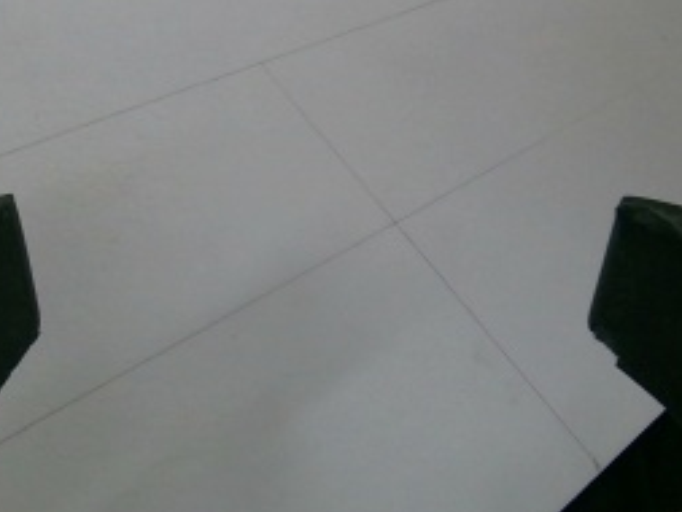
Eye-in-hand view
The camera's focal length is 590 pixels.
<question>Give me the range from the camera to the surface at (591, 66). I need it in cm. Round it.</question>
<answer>about 31 centimeters</answer>
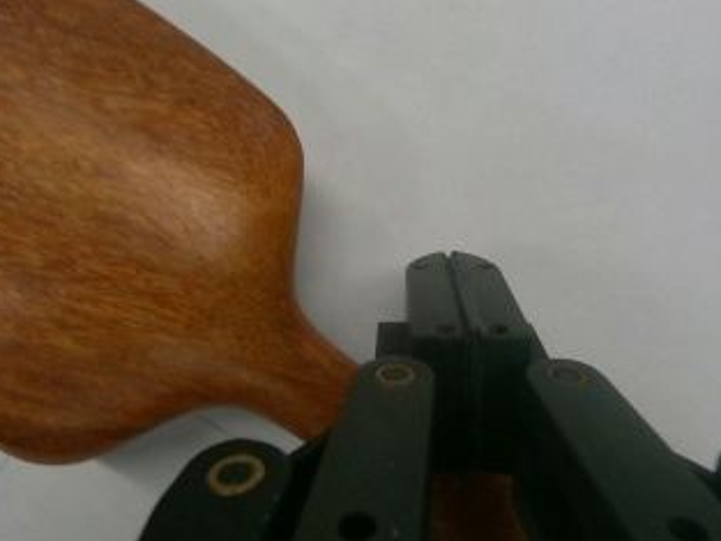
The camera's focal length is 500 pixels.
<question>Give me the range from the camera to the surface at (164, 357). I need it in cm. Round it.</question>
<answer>about 9 centimeters</answer>
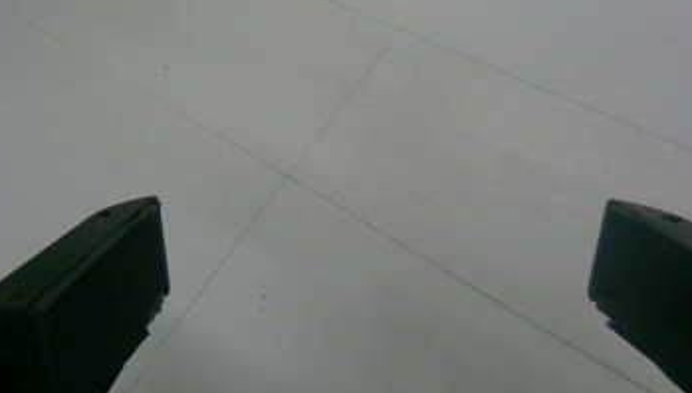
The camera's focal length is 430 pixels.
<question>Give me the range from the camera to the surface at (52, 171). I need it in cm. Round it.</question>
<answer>about 20 centimeters</answer>
